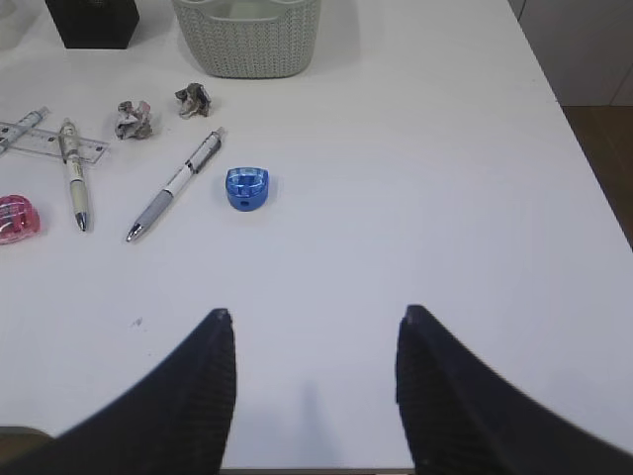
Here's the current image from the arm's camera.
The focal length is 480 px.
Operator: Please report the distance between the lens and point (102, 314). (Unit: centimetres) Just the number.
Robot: 36.2
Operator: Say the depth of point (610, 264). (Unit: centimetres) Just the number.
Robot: 38.9
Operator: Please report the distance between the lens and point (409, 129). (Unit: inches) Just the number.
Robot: 19.3
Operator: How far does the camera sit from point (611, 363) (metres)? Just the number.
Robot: 0.341
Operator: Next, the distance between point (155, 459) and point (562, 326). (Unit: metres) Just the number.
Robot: 0.360
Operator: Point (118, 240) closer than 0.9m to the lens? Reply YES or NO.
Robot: YES.
